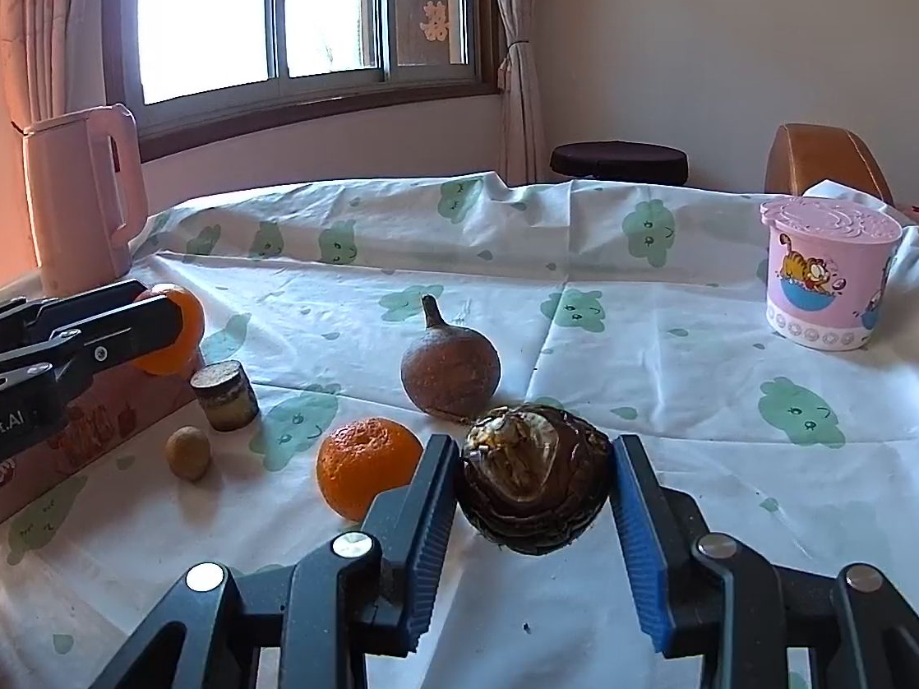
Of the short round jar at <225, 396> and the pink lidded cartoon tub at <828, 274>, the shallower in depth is the short round jar.
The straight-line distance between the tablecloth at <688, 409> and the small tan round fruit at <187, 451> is 25.3 cm.
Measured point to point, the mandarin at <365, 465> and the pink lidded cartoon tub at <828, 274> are 27.9 cm apart.
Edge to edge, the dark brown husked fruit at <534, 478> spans 3.4 cm.
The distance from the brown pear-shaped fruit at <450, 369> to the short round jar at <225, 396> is 12.4 cm.
